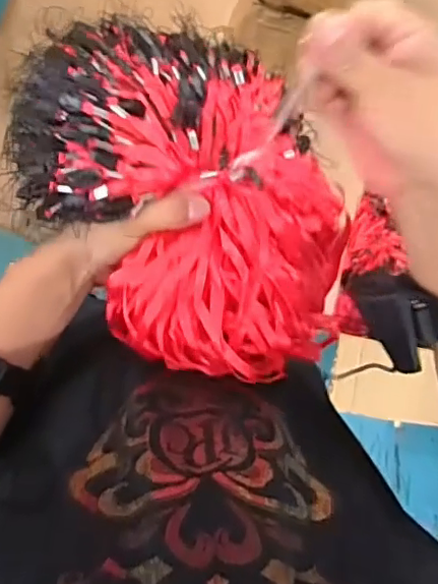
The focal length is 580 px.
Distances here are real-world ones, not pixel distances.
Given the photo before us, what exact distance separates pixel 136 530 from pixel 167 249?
0.16 metres

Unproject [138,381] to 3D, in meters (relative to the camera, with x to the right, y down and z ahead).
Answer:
(-0.058, 0.055, 0.419)

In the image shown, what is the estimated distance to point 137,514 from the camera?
1.026ft

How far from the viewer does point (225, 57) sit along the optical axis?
42.2cm

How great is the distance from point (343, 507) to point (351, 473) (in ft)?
0.16

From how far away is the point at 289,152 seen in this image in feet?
1.44

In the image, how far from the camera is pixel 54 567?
284 millimetres

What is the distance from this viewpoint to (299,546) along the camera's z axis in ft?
1.03

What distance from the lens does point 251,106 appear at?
1.315 feet

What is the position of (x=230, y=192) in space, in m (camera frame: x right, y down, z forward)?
(0.006, -0.072, 0.392)

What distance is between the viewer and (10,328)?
413mm

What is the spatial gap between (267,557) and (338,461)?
5.18 inches

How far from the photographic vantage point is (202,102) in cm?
39.1

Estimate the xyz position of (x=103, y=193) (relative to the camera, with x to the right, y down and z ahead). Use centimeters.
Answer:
(-8.0, -6.9, 38.0)

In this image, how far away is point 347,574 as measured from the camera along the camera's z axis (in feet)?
1.01
